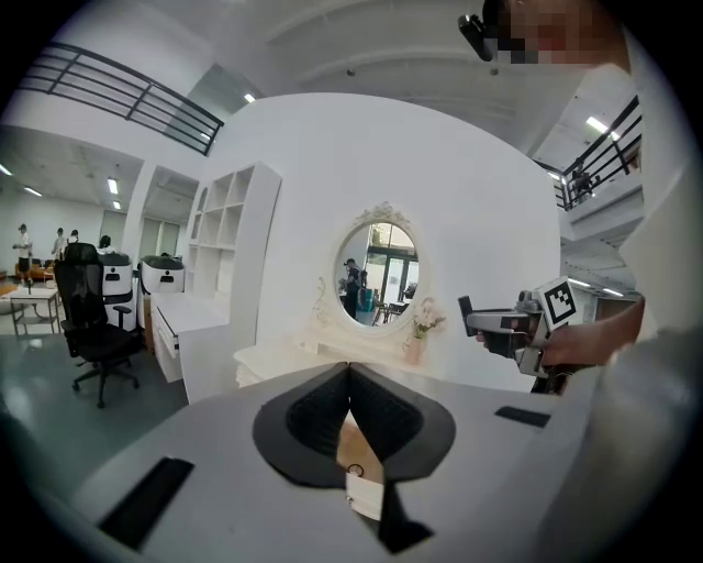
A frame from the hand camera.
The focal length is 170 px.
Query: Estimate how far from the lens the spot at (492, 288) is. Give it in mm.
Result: 660
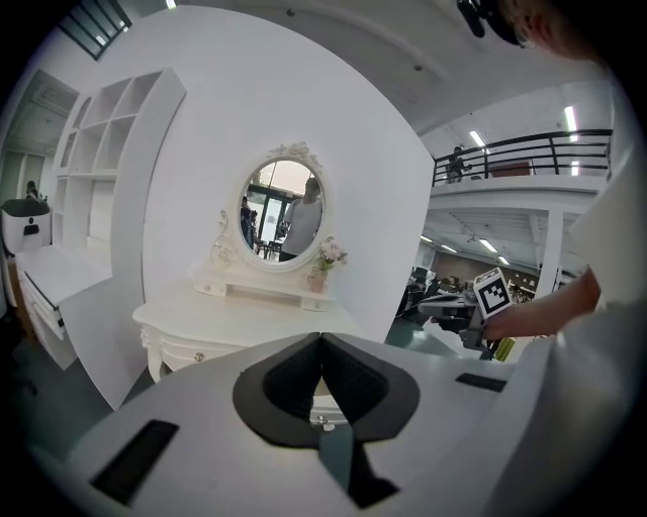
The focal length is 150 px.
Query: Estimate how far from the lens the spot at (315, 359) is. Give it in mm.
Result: 95
